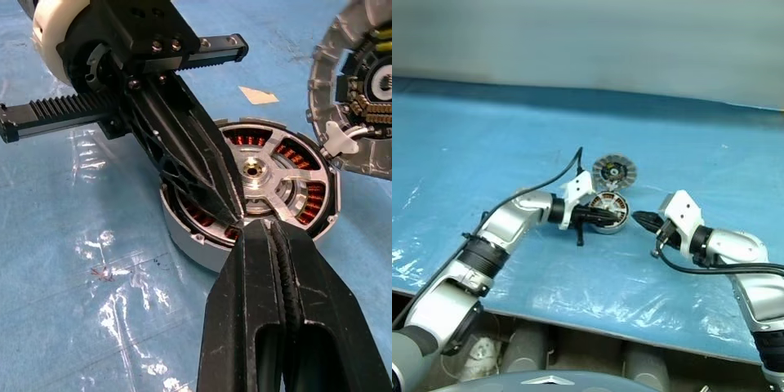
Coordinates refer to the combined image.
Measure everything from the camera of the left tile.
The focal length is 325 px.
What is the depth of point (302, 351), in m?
0.061
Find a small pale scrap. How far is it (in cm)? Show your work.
Pixel: (259, 95)
Edge pixels: (243, 94), (276, 102)
Span in pixels = sqrt((276 - 243)^2 + (102 - 94)^2) = 34 px
Actual span: about 3.0 cm
Distance from the camera = focal length * actual span / span in pixels = 325 * 3.0 / 34 = 28.7 cm
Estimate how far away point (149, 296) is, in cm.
16.0
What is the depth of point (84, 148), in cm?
22.7
